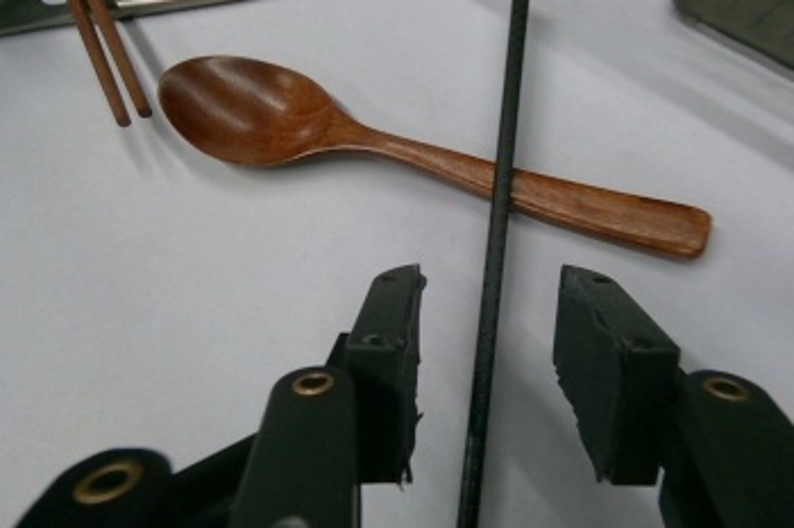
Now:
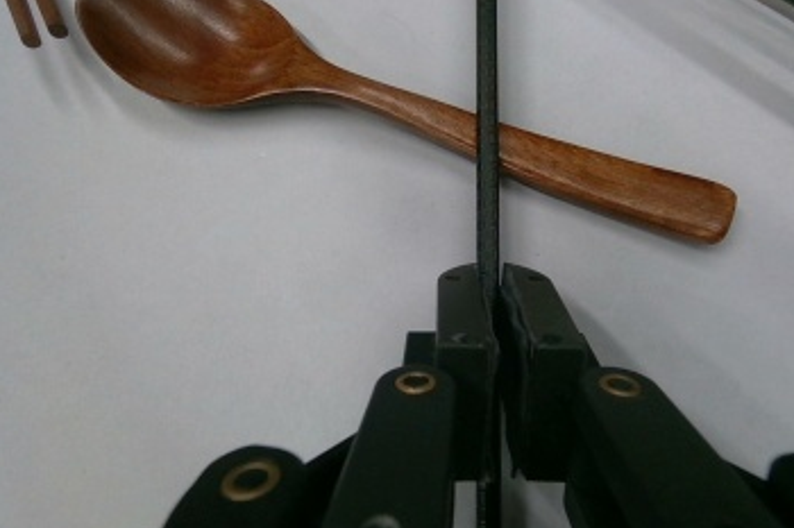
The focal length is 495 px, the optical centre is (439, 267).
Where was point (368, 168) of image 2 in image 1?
[397, 210]
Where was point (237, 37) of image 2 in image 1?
[284, 106]
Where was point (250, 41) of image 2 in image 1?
[295, 109]
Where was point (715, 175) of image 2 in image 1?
[694, 201]
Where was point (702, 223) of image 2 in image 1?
[682, 241]
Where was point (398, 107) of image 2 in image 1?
[419, 158]
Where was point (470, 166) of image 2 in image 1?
[485, 204]
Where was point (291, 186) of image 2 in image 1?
[333, 228]
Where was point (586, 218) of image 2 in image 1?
[583, 243]
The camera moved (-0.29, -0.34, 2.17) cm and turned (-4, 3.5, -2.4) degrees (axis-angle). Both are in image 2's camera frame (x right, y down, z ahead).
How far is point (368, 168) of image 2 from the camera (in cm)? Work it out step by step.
Same point in image 1: (397, 210)
Lens distortion: small
Corrected for the turn = (397, 210) rotated by (4, -3.5, 2.4) degrees = (369, 172)
Shift in y = 172 − 168 = 4 px, too small to triangulate
Depth by eye ≈ 13.2 cm
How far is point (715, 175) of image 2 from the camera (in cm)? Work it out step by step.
Same point in image 1: (694, 201)
Lens distortion: small
Corrected for the turn = (694, 201) rotated by (4, -3.5, 2.4) degrees = (663, 178)
Shift in x = 663 − 715 = -52 px
Pixels from centre = 663 − 439 = 224 px
Depth = (focal length × move right − pixels from centre × move ahead) ÷ shift = (495 × (-0.29) − 224 × 2.17) ÷ (-52) = (-143.55 − 486.08) ÷ (-52) = -629.63 ÷ (-52) = 12.1 cm
